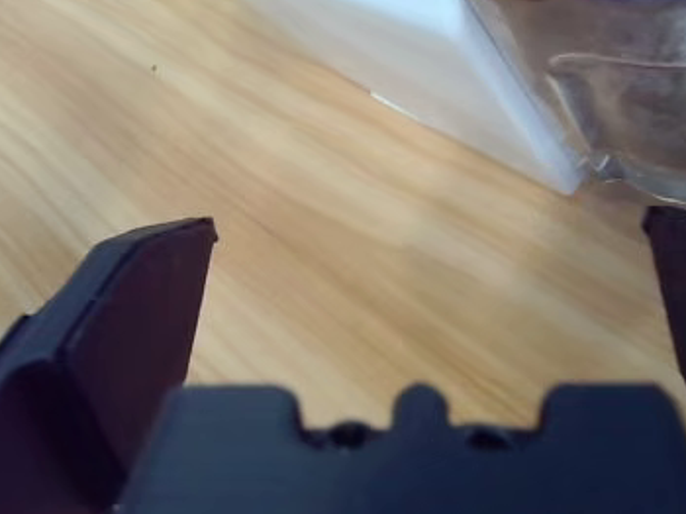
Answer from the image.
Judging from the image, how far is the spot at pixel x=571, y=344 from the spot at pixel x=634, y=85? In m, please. 0.149
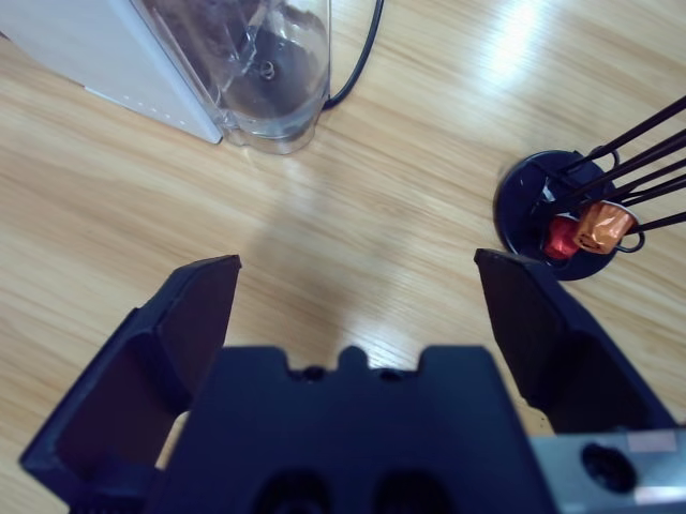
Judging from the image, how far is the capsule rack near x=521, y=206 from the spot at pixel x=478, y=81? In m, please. 0.120
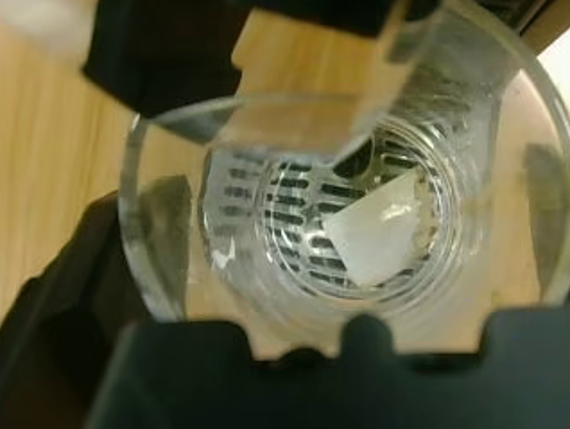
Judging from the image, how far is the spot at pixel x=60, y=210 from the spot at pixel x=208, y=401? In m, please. 0.175
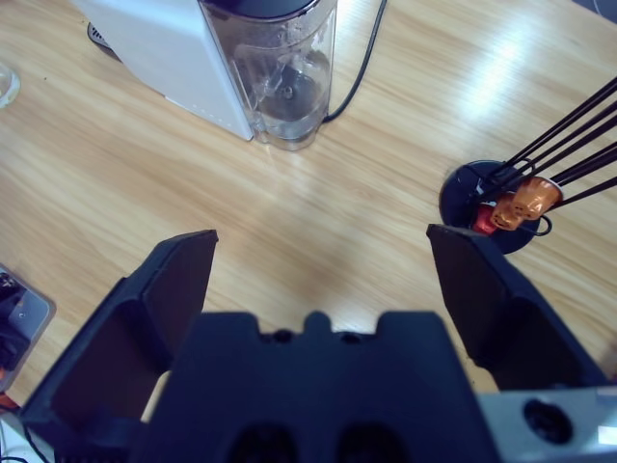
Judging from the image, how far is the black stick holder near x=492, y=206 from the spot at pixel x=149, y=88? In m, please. 0.431
